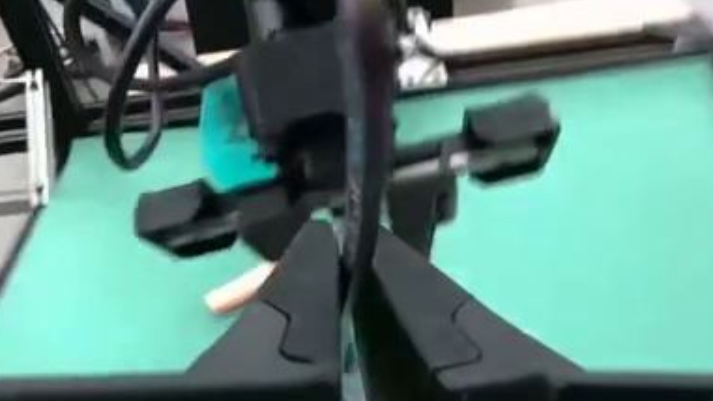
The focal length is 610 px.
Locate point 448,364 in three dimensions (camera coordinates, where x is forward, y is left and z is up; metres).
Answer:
(0.064, -0.009, -0.016)

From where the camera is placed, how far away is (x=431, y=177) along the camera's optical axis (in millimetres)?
244

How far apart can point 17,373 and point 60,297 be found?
7.9 centimetres

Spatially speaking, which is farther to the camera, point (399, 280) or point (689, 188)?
point (689, 188)

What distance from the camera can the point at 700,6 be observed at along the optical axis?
8.209 feet

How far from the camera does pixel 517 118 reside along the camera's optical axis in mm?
249

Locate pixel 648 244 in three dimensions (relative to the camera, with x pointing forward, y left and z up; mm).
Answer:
(513, -230, -33)

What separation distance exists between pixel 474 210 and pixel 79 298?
361 millimetres

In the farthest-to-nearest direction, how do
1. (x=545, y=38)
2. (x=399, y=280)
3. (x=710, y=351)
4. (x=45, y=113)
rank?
(x=545, y=38), (x=45, y=113), (x=710, y=351), (x=399, y=280)

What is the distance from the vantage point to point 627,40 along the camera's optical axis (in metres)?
0.747

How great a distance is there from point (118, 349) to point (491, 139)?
366mm

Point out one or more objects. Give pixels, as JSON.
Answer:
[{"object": "iridescent fork", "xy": [349, 44]}]

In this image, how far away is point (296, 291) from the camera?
76 millimetres

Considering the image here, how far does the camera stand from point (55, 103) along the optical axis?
0.669 meters

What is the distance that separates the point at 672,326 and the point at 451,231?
173 millimetres

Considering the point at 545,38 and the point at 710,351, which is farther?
the point at 545,38

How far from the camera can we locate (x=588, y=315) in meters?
0.468

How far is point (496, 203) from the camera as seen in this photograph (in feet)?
1.846
